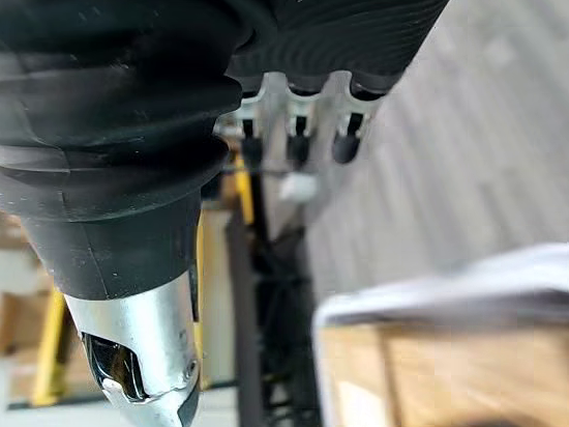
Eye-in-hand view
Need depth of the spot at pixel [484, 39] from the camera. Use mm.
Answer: 825mm
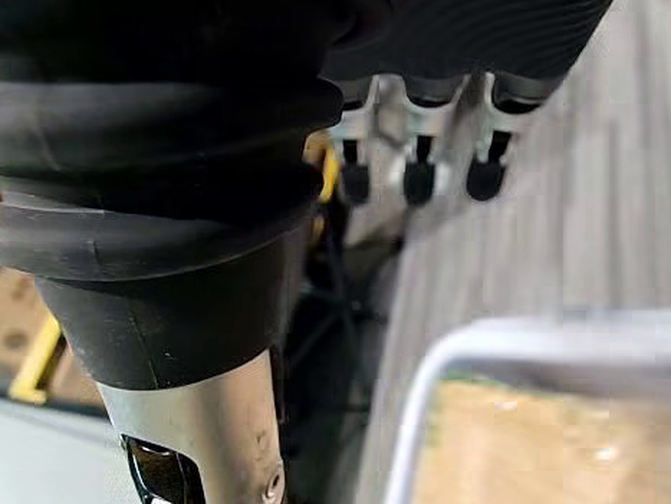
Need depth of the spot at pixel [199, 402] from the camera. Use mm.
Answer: 64mm
